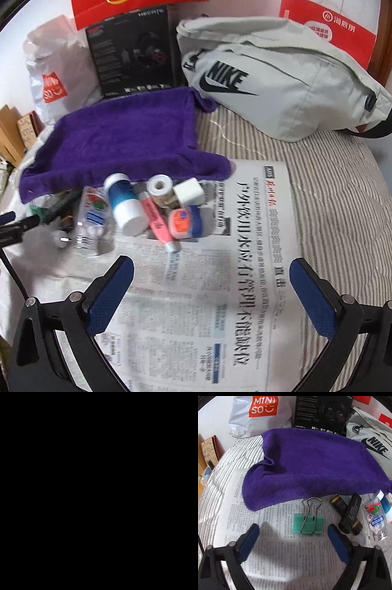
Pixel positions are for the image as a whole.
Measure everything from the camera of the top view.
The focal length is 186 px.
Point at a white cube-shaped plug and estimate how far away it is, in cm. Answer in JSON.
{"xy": [189, 190], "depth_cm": 20.4}
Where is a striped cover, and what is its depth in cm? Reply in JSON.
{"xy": [343, 211], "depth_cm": 21.9}
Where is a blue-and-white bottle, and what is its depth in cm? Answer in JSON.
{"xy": [123, 203], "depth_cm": 18.6}
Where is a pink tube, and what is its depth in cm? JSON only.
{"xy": [159, 224], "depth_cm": 19.8}
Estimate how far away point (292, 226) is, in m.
0.205
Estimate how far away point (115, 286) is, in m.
0.081
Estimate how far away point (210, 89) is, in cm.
30.9
